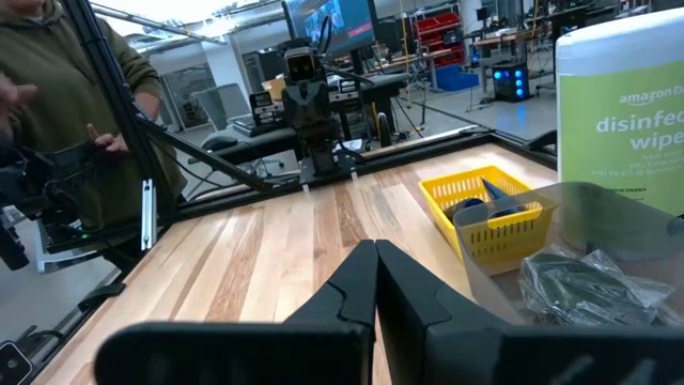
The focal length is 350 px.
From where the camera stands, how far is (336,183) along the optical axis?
0.773 m

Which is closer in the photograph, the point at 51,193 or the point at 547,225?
the point at 547,225

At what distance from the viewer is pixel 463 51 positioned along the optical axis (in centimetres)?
510.3

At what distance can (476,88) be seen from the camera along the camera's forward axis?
537.8cm

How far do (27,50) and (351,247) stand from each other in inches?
31.52

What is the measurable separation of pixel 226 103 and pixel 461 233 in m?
3.572

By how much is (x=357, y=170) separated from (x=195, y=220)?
382 millimetres

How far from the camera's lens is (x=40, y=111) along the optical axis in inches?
28.61

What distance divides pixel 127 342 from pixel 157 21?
17.628 feet

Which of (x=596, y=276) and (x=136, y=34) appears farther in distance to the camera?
(x=136, y=34)

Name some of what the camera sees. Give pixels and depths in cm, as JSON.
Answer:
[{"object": "person", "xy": [64, 118], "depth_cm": 75.1}]

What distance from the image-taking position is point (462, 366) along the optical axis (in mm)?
46

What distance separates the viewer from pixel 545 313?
0.874 feet

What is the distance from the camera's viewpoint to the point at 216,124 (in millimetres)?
3409

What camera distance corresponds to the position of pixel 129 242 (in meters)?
0.823

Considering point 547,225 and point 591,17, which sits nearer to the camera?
point 547,225

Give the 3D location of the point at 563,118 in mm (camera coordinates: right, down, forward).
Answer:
(217, -75, 337)

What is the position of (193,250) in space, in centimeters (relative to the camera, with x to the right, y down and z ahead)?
(-27.0, 10.2, 62.6)
